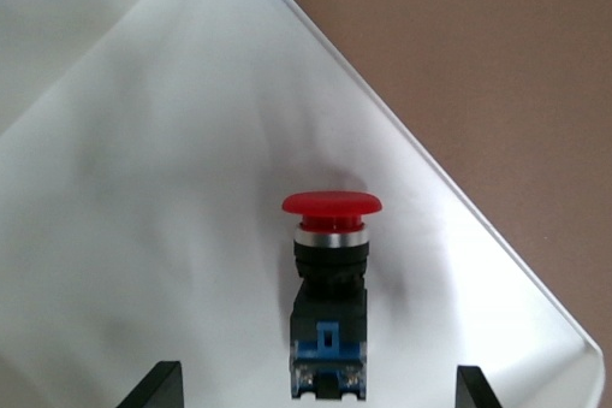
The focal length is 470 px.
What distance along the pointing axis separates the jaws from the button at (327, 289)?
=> 17 mm
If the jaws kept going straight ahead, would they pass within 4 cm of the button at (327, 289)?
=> yes
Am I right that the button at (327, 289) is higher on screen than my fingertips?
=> yes
